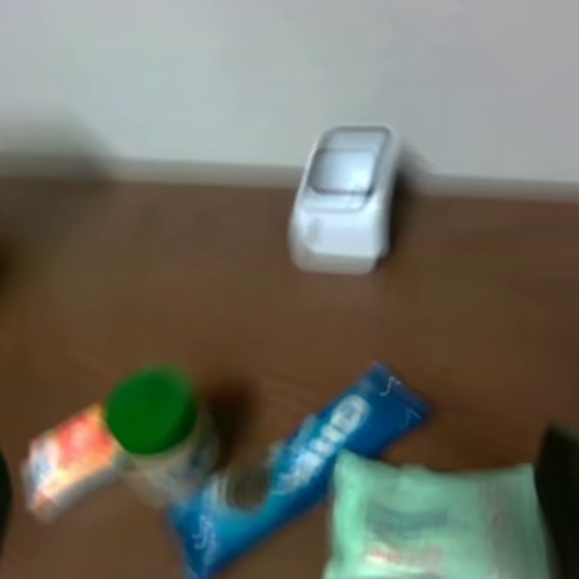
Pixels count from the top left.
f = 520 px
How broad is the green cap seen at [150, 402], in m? 0.062 m
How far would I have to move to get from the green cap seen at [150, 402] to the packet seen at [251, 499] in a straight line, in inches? 3.7 in
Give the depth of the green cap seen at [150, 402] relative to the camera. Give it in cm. 35.6 cm
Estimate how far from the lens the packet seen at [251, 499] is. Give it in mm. 350 mm
